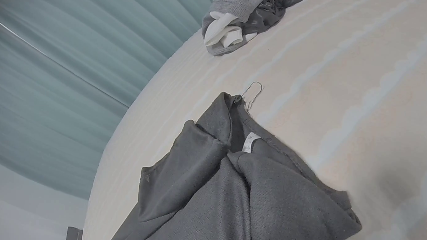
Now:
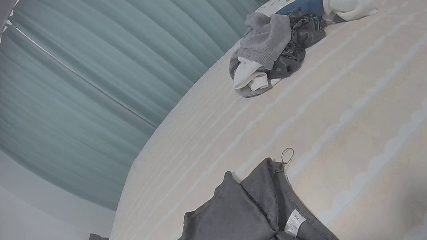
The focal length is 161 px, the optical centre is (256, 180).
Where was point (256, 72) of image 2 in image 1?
[229, 26]
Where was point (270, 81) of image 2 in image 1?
[245, 36]
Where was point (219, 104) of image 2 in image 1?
[191, 68]
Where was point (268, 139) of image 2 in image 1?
[239, 88]
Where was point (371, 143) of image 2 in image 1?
[363, 77]
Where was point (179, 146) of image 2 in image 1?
[147, 117]
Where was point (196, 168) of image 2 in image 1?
[160, 134]
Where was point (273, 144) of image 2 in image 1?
[244, 91]
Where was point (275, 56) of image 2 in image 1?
[250, 8]
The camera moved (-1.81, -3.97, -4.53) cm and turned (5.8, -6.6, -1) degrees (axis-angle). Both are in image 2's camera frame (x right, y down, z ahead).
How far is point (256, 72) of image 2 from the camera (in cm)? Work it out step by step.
Match in image 1: (229, 26)
Lens distortion: too large to triangulate
Estimated depth ≈ 32.4 cm
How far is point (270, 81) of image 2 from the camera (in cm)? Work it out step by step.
Match in image 1: (245, 36)
Lens distortion: too large to triangulate
Estimated depth ≈ 33.6 cm
